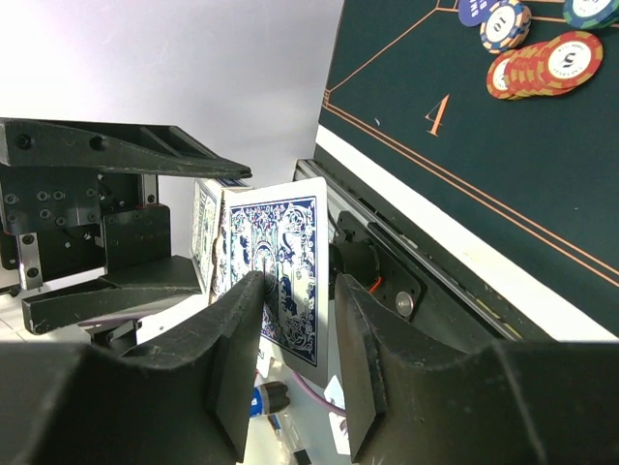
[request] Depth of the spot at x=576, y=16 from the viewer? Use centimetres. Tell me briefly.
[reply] 26.8 cm or so.
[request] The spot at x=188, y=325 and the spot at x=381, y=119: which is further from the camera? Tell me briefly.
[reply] It's the spot at x=381, y=119.
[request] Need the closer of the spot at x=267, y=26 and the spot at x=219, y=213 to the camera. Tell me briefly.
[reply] The spot at x=219, y=213, by the look of it.
